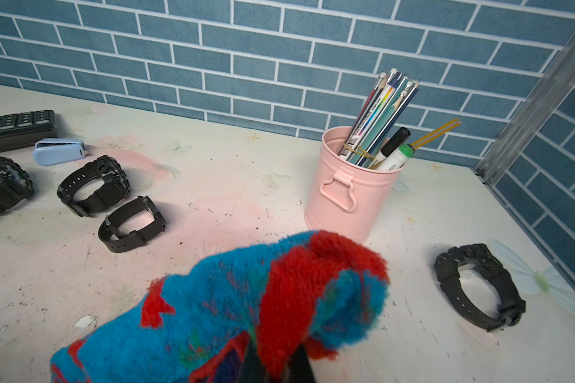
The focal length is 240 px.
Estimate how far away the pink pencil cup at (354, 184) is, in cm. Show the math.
True size ≈ 8.2 cm
Edges: (316, 174), (387, 194)
Apparent size = √((387 - 316)² + (194 - 174)²) = 74 px
Depth = focal length · true size / apparent size = 240 · 8.2 / 74 = 26.6 cm
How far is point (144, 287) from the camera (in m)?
0.246
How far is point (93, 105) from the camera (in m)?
0.525
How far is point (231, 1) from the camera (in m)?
0.430
